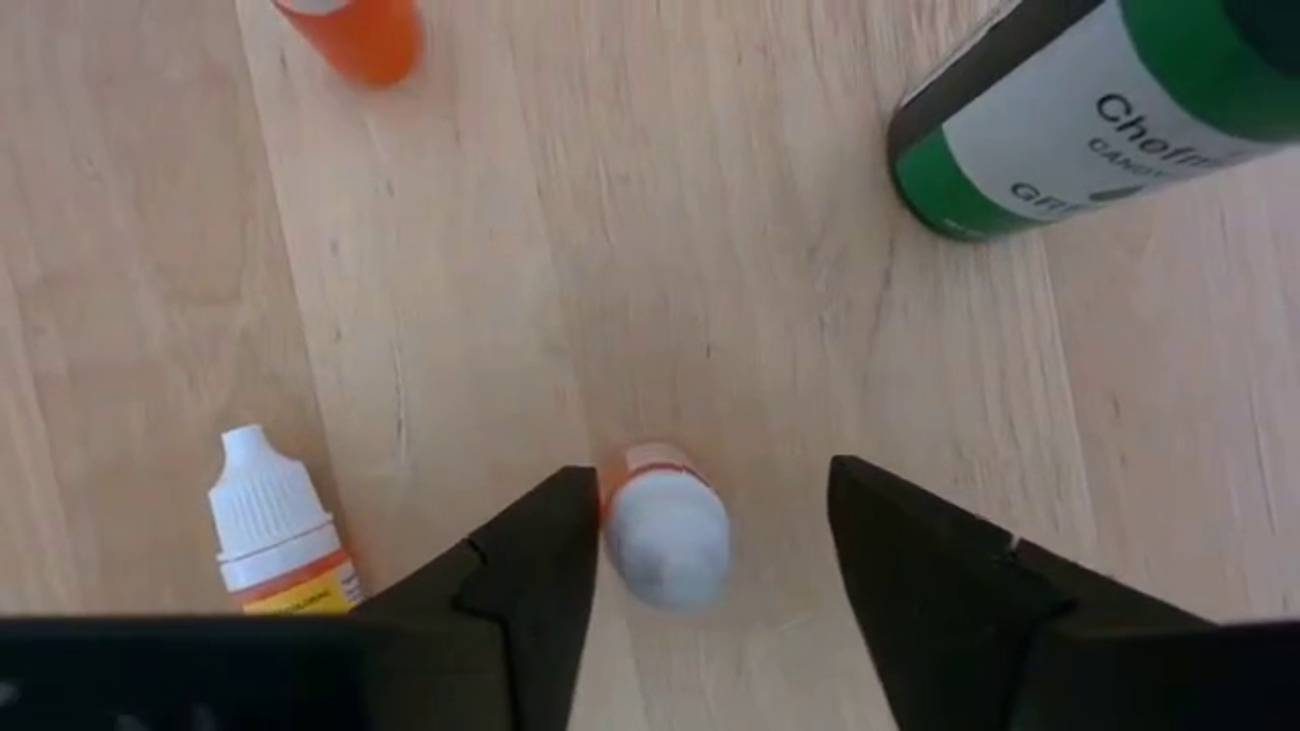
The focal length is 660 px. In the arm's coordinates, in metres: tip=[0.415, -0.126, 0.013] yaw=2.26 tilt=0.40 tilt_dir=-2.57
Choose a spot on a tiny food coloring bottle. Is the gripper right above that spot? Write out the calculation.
Tiny food coloring bottle: pixel (667, 539)
Going straight down, the gripper lands at: (716, 479)
Error right in the picture ≈ -0.009 m
Error up in the picture ≈ -0.005 m
Picture right, in the arm's axes = (cos(yaw), sin(yaw)) = (cos(2.26), sin(2.26)) = (-0.636, 0.772)
Picture up, in the arm's axes = (-sin(yaw), cos(yaw)) = (-0.772, -0.636)
Move = error right × picture right + error up × picture up = -0.009 × (-0.636, 0.772) + (-0.005) × (-0.772, -0.636) = (0.010, -0.004) m
Goal = tip + move = (0.415, -0.126) + (0.010, -0.004) = (0.425, -0.130) m
Distance to move = √(0.010² + (-0.004)²) = 0.011 m
Lined up (within 0.02 m)? 0.011 < 0.02, so yes
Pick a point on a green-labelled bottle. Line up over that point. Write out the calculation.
Green-labelled bottle: pixel (1075, 112)
Going straight down, the gripper lands at: (716, 479)
Error right in the picture ≈ 0.039 m
Error up in the picture ≈ 0.048 m
Picture right, in the arm's axes = (cos(yaw), sin(yaw)) = (cos(2.26), sin(2.26)) = (-0.636, 0.772)
Picture up, in the arm's axes = (-sin(yaw), cos(yaw)) = (-0.772, -0.636)
Move = error right × picture right + error up × picture up = 0.039 × (-0.636, 0.772) + 0.048 × (-0.772, -0.636) = (-0.062, 0.000) m
Goal = tip + move = (0.415, -0.126) + (-0.062, 0.000) = (0.353, -0.126) m
Distance to move = √((-0.062)² + 0.000²) = 0.062 m
Lined up before moving (within 0.02 m)? 0.062 ≥ 0.02, so no
